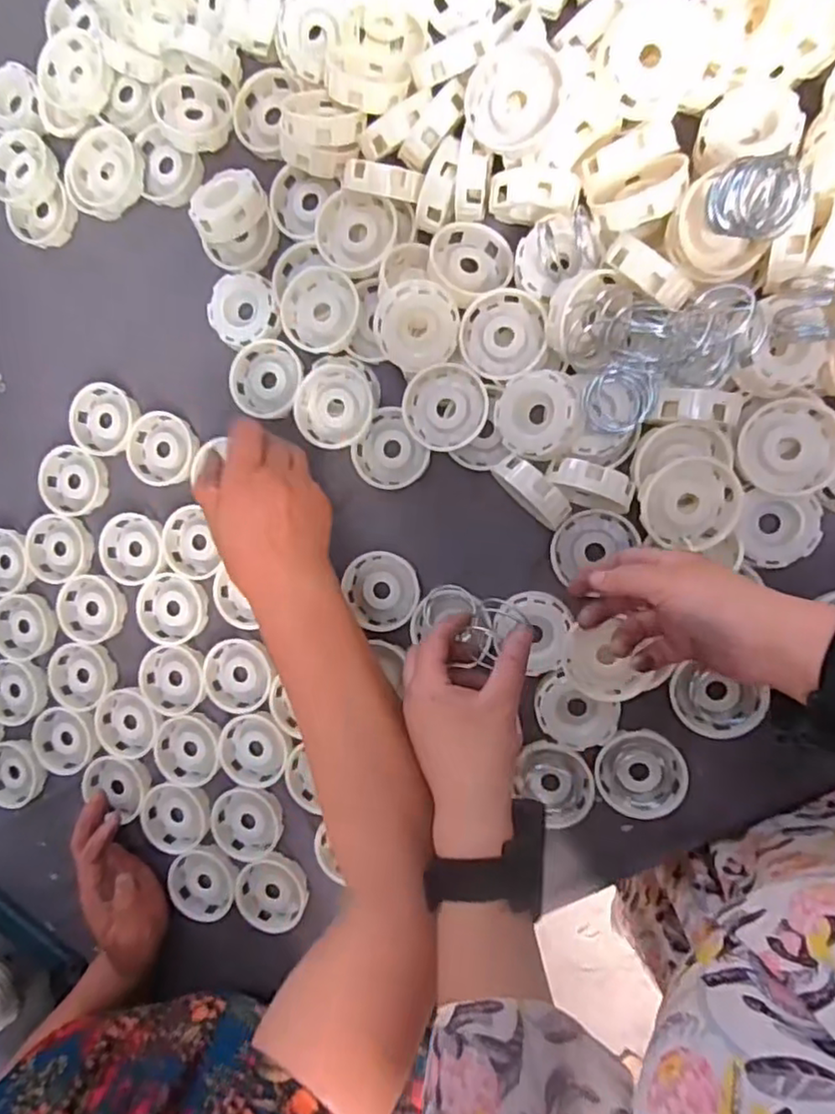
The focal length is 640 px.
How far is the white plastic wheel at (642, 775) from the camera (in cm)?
46.7
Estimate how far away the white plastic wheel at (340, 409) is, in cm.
50.2
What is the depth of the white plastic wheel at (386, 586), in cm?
51.1
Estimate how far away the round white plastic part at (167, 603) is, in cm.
55.9
